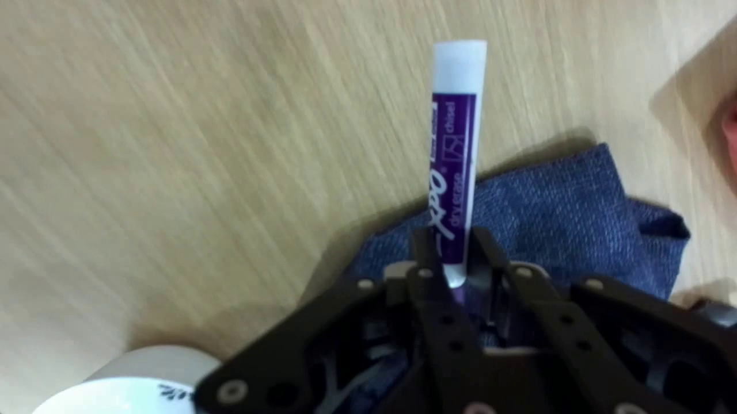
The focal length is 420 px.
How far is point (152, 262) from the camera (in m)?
0.28
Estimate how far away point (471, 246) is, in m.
0.16
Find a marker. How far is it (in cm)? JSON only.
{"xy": [459, 68], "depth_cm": 12.8}
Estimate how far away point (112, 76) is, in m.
0.22
